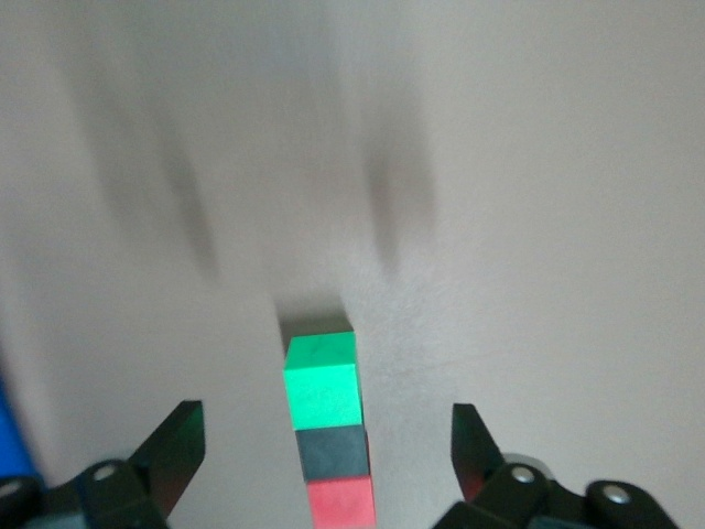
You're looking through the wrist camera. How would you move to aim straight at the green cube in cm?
left: 0.6, up: 1.6
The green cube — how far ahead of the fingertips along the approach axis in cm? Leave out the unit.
2.7
